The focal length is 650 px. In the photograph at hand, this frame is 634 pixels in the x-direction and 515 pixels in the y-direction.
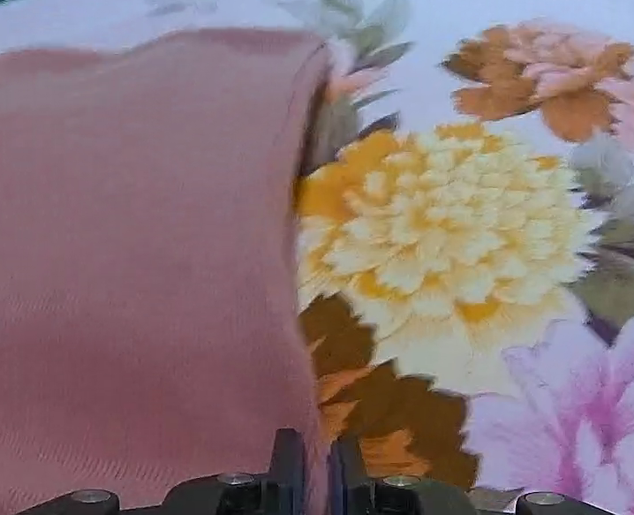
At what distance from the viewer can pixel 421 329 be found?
0.629 feet

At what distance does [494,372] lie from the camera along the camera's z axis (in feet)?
0.58

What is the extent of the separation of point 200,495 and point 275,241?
0.360 ft

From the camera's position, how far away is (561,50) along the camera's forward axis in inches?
12.07

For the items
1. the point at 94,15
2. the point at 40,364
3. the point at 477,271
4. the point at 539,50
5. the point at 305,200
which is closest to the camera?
the point at 40,364

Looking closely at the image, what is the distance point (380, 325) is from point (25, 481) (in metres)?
0.11

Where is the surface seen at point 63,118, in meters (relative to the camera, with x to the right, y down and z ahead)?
(-0.101, -0.056, 0.247)

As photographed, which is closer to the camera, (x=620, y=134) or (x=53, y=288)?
(x=53, y=288)

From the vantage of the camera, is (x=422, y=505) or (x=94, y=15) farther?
(x=94, y=15)

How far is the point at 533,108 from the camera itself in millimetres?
270

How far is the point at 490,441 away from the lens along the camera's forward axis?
0.524 ft

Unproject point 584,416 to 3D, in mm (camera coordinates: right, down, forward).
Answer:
(71, 41, 160)

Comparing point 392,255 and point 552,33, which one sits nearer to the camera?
point 392,255

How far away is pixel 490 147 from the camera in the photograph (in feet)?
0.83

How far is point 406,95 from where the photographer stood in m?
0.29

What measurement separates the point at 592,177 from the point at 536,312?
0.07 meters

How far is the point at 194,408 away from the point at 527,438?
3.30 inches

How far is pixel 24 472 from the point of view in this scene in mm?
142

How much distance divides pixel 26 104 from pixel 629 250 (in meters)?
0.24

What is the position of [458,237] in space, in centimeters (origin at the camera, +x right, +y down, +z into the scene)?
(4.7, -0.7, 21.8)

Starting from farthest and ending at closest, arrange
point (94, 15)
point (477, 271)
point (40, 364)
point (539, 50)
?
point (94, 15), point (539, 50), point (477, 271), point (40, 364)

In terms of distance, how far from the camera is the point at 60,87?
0.897ft

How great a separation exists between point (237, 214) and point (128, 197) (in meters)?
0.04
